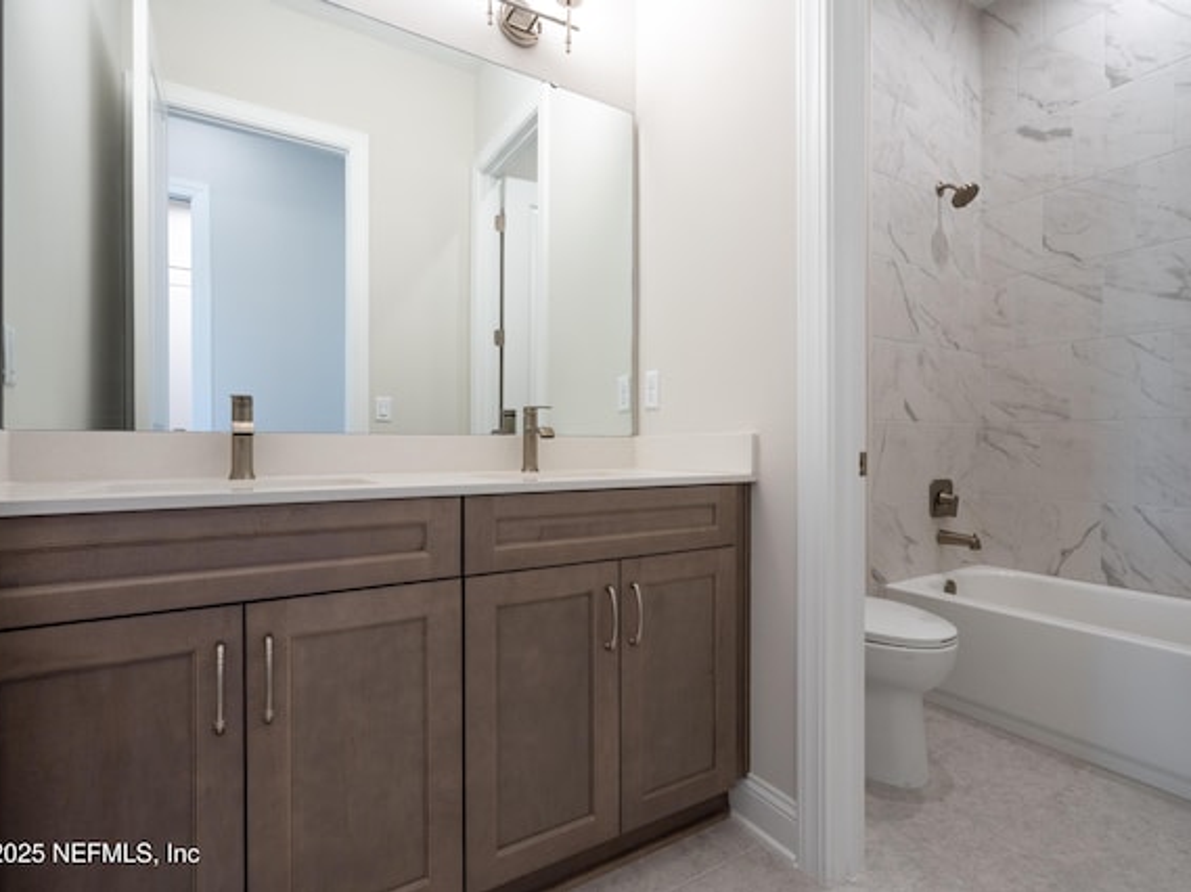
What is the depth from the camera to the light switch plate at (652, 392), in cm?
192.0
